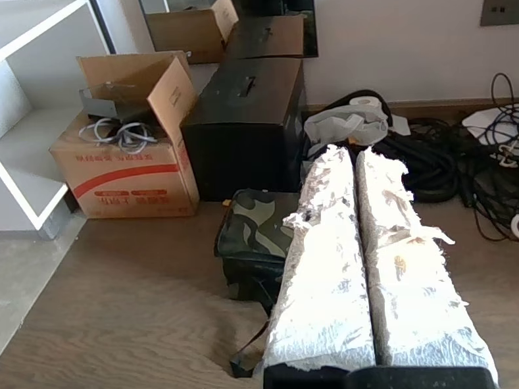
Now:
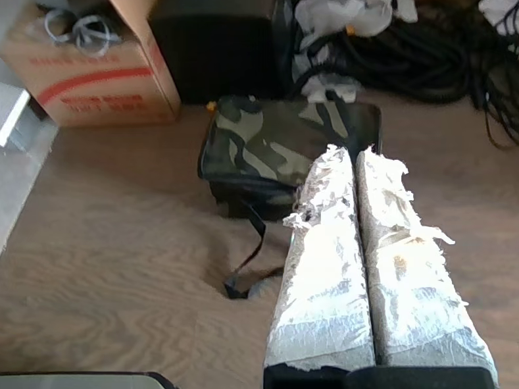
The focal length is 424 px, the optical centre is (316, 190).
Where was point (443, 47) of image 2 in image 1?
[433, 155]
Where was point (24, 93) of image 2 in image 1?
[63, 187]
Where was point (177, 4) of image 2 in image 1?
[205, 115]
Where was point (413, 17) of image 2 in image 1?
[406, 132]
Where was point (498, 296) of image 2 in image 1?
[497, 377]
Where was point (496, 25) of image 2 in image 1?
[478, 137]
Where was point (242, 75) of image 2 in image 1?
[256, 174]
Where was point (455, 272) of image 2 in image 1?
hidden
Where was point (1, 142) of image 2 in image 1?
[37, 227]
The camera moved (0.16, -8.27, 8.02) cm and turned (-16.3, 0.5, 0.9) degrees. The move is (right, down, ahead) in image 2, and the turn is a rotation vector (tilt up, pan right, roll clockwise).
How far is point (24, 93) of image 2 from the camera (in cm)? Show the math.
Match in image 1: (63, 187)
Lens distortion: small
Without the rotation = (63, 187) rotated by (16.3, -0.5, -0.9) degrees = (46, 67)
Disparity in y = 67 − 93 = -26 px
Pixels from centre = 67 − 190 = -123 px
Depth = (focal length × move down − pixels from centre × move ahead) ÷ disparity = (424 × (-8.27) − (-123) × 8.02) ÷ (-26) = (-3506.48 − (-986.46)) ÷ (-26) = -2520.02 ÷ (-26) = 96.9 cm
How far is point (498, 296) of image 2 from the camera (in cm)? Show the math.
Match in image 1: (497, 377)
Lens distortion: small
Without the rotation = (497, 377) rotated by (16.3, -0.5, -0.9) degrees = (481, 243)
Disparity in y = 243 − 296 = -53 px
Pixels from centre = 243 − 190 = 53 px
Depth = (focal length × move down − pixels from centre × move ahead) ÷ disparity = (424 × (-8.27) − 53 × 8.02) ÷ (-53) = (-3506.48 − 425.06) ÷ (-53) = -3931.54 ÷ (-53) = 74.2 cm
